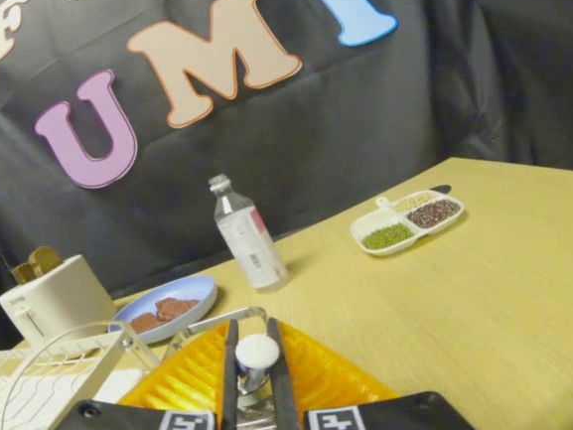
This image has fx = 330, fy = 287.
1. Camera distance of the spot at (503, 156)? (Unit: centimeters)
Looks like 67.1 centimeters.
2. Could you estimate how far the spot at (205, 227) is from the camera? (Unit: centimeters)
It's roughly 82.4 centimeters from the lens.
3. whats closer to the camera the spot at (401, 35) or the spot at (218, 212)
The spot at (218, 212) is closer.
4. For the spot at (221, 135) and the spot at (443, 183), which is farther from the camera?
That's the spot at (221, 135).
5. How far is the spot at (441, 239) from where the picture was taken? (Unit: centimeters)
Its depth is about 37.6 centimeters.
6. how far apart the spot at (503, 156) and the spot at (218, 212)
(Unit: centimeters)
About 70.0 centimeters apart.
